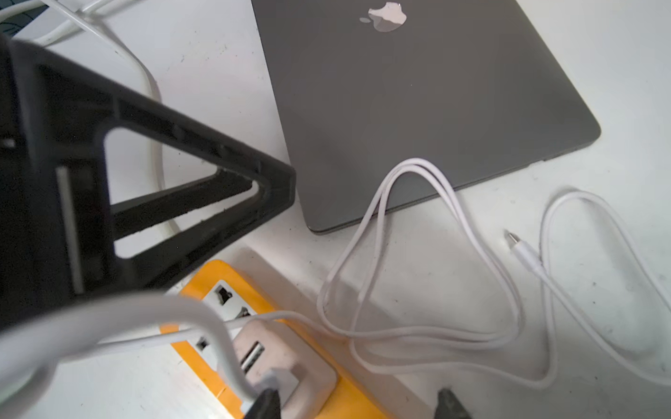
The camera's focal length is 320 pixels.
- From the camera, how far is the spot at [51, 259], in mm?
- 75mm.
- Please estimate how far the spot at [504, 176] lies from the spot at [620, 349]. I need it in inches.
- 4.6in.
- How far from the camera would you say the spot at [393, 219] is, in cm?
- 21.7cm.
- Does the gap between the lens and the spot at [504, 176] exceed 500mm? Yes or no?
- No.
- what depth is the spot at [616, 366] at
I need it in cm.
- 17.0cm.
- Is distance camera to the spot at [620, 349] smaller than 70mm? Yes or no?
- No.
